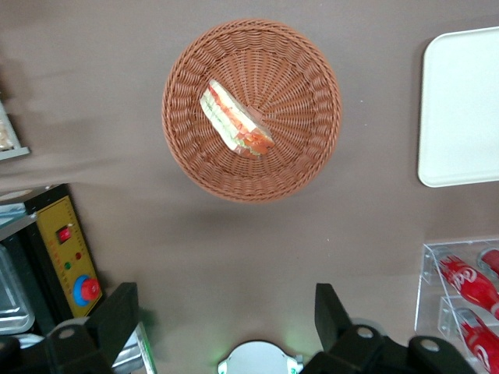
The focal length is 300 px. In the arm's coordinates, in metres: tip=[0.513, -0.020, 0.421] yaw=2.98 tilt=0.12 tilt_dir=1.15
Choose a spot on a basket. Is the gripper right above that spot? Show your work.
Basket: at (304, 70)
Going straight down, the gripper lands at: (249, 158)
Gap right in the picture ≈ 0.094 m
Gap up in the picture ≈ 0.149 m
Picture right, in the arm's axes = (cos(yaw), sin(yaw)) = (cos(2.98), sin(2.98)) = (-0.987, 0.161)
Picture up, in the arm's axes = (-sin(yaw), cos(yaw)) = (-0.161, -0.987)
Move = gap right × picture right + gap up × picture up = 0.094 × (-0.987, 0.161) + 0.149 × (-0.161, -0.987) = (-0.117, -0.132) m
Goal = tip + move = (0.513, -0.020) + (-0.117, -0.132) = (0.396, -0.152) m
Distance to move = √((-0.117)² + (-0.132)²) = 0.176 m
Lined up (within 0.02 m)? 0.176 ≥ 0.02, so no
